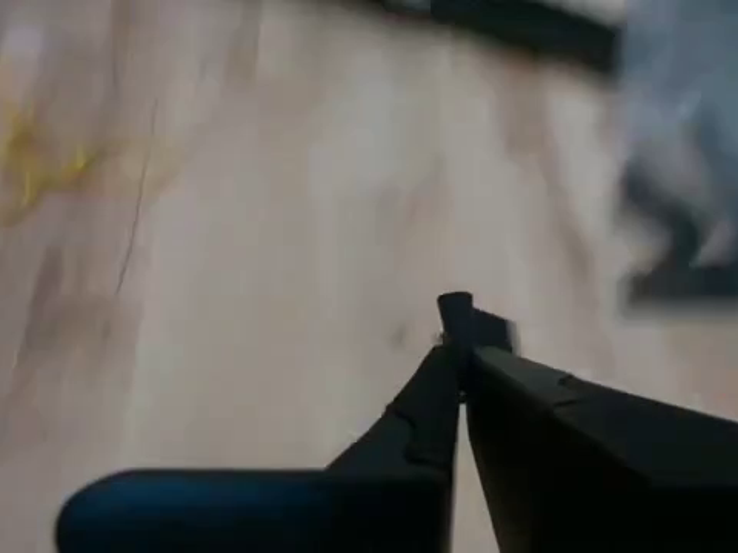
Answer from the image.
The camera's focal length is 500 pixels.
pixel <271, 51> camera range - 33.8 centimeters
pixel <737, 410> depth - 32.1 centimeters
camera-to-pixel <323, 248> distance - 28.3 centimeters
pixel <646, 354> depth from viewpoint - 32.0 centimeters
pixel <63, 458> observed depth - 20.6 centimeters
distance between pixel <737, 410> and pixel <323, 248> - 30.2 centimeters
